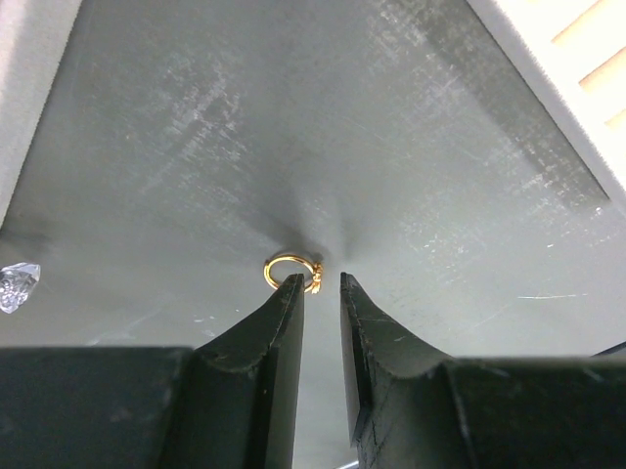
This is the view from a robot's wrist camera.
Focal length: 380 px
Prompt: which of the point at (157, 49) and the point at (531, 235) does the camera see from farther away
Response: The point at (531, 235).

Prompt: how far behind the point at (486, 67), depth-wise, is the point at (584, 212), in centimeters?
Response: 3.6 centimetres.

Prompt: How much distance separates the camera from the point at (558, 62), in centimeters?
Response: 8.9 centimetres.

